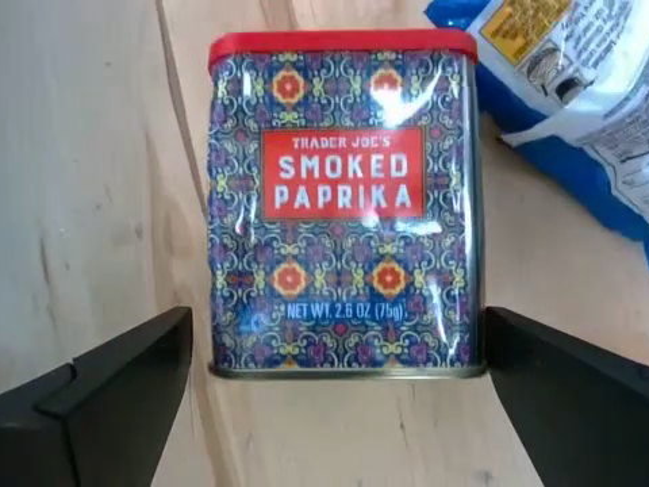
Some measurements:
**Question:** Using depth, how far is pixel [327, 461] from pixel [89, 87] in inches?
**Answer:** approx. 5.7 inches

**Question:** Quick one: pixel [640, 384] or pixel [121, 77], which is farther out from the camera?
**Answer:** pixel [121, 77]

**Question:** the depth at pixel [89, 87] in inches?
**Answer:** approx. 5.6 inches

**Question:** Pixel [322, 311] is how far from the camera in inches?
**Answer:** approx. 3.8 inches

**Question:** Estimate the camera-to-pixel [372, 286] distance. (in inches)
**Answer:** approx. 3.8 inches

